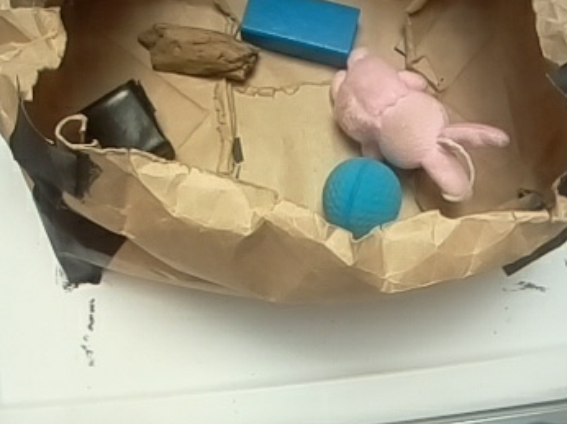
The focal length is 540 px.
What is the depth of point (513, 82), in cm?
28.6
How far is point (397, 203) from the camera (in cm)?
27.3
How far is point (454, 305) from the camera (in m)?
0.29
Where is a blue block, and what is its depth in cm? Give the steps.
Position in the image: (313, 30)
Edge pixels: (244, 12), (353, 39)
Span in pixels = √((353 - 244)² + (39 - 12)²) = 112 px
Actual span ≈ 6.1 cm
Depth = focal length × actual span / span in pixels = 540 × 6.1 / 112 = 29.4 cm
